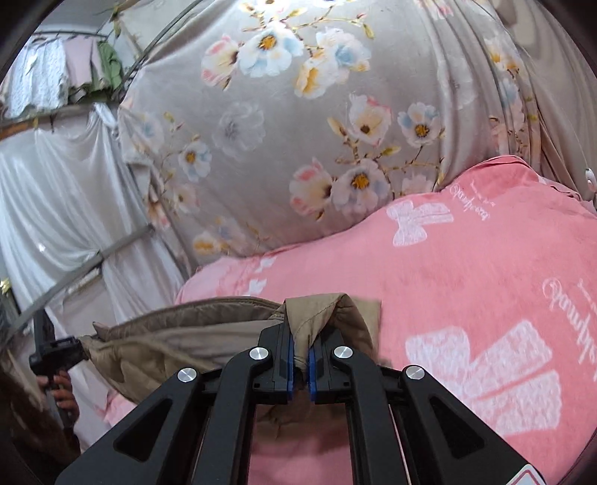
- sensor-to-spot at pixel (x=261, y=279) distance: 88.3 centimeters
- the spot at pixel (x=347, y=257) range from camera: 69.4 centimeters
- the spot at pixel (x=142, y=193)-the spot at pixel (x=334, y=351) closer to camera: the spot at pixel (x=334, y=351)
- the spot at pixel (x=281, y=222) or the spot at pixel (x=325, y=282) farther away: the spot at pixel (x=281, y=222)
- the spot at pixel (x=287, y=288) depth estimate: 73.5 centimeters
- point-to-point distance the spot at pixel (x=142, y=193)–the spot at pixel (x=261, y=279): 66.8 centimeters
